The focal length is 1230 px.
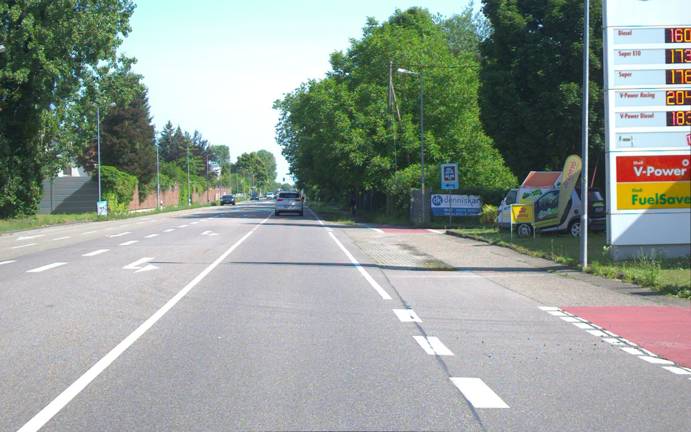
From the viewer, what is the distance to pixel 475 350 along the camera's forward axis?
39.1ft

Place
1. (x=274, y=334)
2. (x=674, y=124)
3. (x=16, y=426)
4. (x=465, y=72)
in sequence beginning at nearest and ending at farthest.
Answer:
(x=16, y=426) → (x=274, y=334) → (x=674, y=124) → (x=465, y=72)

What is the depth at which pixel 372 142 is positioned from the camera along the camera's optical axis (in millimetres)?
69793

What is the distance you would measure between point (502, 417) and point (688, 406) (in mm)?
1509

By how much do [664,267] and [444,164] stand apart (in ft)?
145

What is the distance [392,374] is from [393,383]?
0.37 meters

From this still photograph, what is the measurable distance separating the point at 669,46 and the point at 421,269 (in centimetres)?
649

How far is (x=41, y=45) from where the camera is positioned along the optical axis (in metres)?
75.4

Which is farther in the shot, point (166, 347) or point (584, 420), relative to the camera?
point (166, 347)

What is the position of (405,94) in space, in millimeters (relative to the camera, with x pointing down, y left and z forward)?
(-6745, -3642, 71695)

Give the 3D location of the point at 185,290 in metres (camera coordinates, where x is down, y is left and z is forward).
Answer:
(1.18, 2.37, 18.56)

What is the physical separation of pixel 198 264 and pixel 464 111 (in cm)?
5063

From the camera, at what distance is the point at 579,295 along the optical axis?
1846cm

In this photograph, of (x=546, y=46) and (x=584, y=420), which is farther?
(x=546, y=46)

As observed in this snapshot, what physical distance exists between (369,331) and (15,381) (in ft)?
15.2

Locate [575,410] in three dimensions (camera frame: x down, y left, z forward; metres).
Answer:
(1.38, -1.63, 8.64)

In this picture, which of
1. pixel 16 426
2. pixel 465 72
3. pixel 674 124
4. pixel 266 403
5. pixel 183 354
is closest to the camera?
pixel 16 426

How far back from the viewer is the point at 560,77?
174 feet

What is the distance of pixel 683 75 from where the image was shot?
24.1 meters

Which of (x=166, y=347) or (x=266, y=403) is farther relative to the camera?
(x=166, y=347)

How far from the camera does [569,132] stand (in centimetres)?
5310

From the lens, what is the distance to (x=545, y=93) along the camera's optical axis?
59.2m

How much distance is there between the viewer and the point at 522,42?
54.5m
